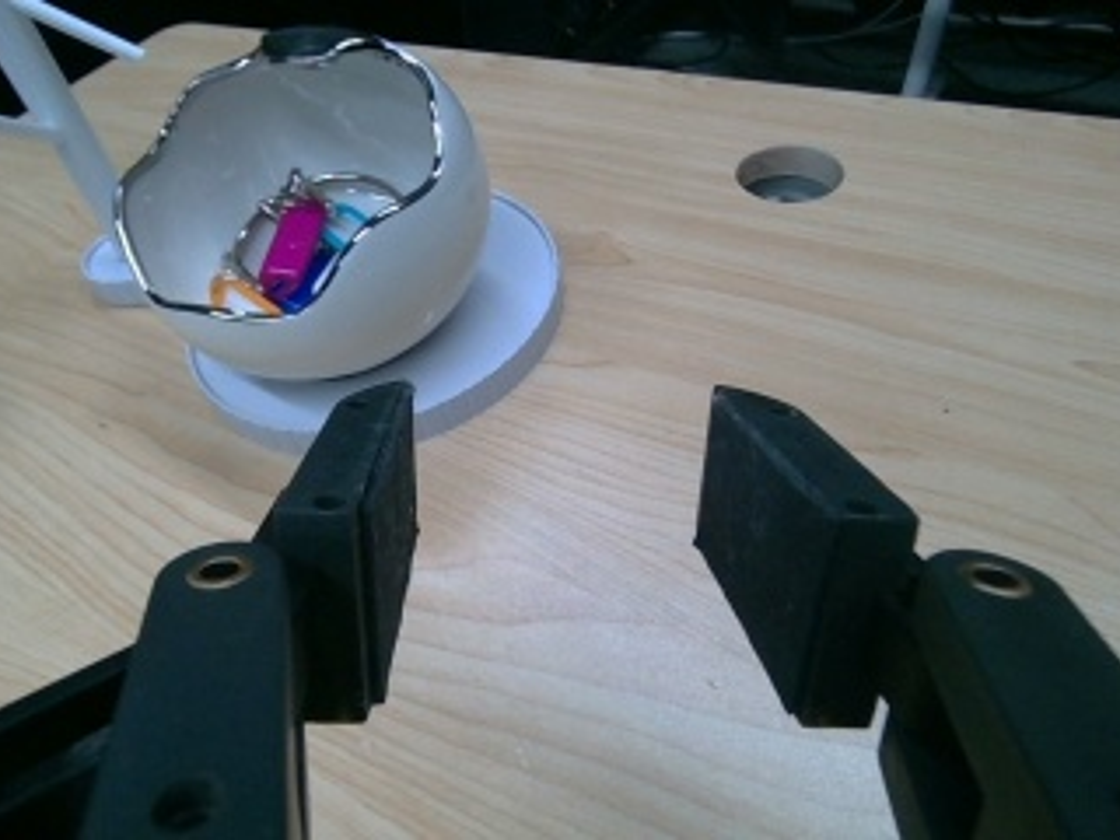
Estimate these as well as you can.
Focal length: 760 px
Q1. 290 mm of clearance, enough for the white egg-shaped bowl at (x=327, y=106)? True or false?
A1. True

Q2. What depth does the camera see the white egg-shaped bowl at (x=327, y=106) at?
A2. 12.3 in

